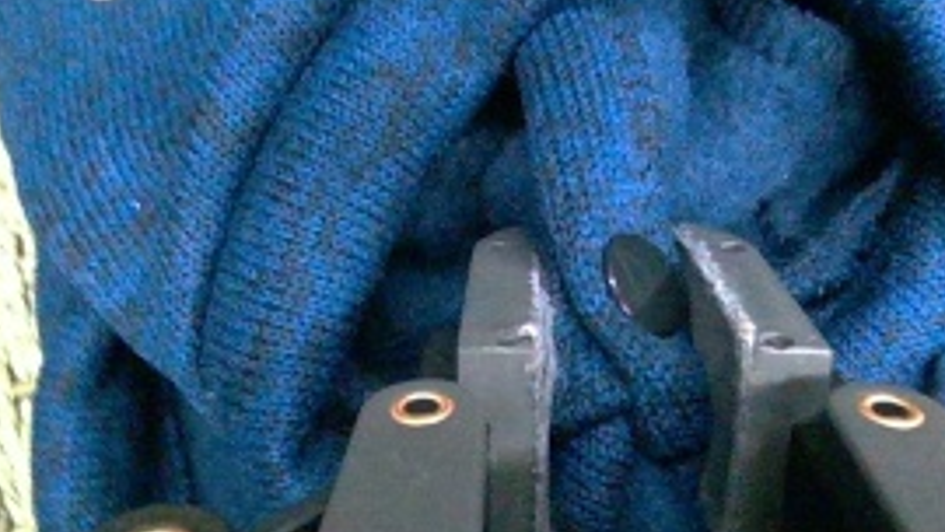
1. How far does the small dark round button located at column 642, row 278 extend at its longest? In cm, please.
approx. 1.3 centimeters
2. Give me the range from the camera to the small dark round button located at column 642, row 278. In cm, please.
approx. 9.2 centimeters
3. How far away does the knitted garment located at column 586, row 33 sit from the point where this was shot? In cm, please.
approx. 9.4 centimeters
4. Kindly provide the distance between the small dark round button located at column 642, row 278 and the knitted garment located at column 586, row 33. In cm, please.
approx. 3.1 centimeters
